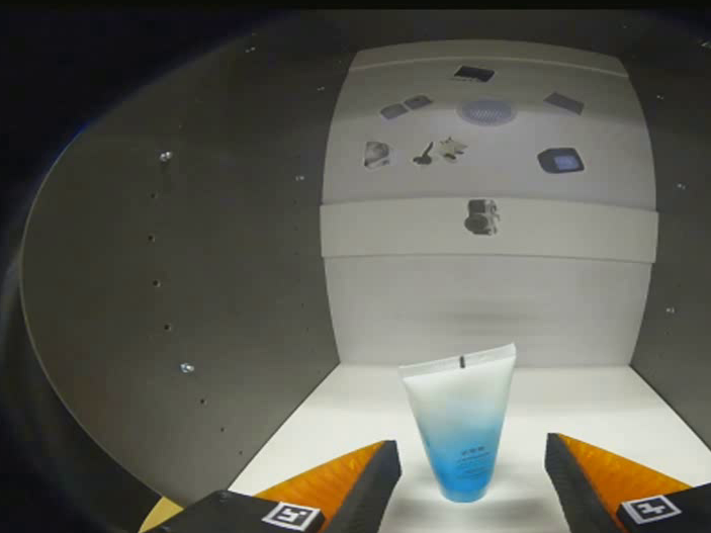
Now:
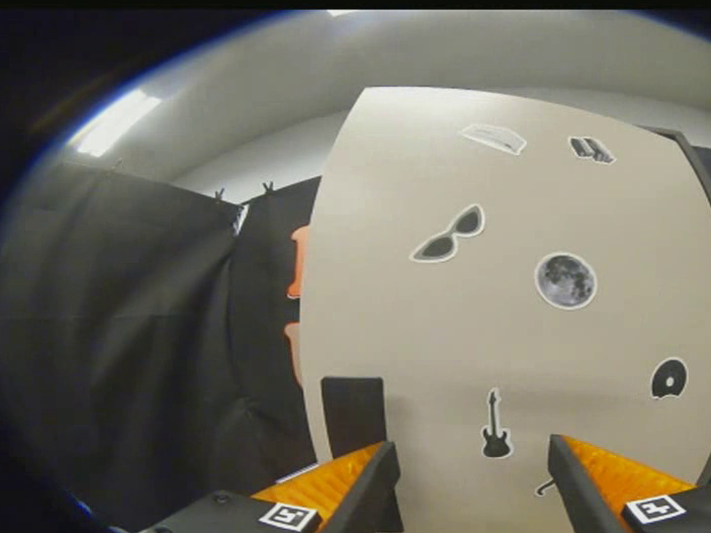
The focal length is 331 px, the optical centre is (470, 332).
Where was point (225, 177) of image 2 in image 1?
out of view
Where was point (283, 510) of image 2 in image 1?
on the gripper
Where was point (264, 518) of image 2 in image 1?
on the gripper
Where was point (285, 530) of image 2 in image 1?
on the gripper
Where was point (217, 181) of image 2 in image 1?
out of view
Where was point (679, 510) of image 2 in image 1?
on the gripper
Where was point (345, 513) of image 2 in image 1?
on the gripper
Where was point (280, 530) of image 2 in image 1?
on the gripper
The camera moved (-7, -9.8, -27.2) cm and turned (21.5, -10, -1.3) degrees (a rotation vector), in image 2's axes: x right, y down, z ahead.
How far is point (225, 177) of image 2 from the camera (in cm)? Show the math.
In image 1: out of view, so can't triangulate
Depth by eye: about 166.3 cm
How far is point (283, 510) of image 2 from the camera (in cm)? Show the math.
In image 1: it moves with the camera, so can't triangulate
Depth by eye: about 7.6 cm
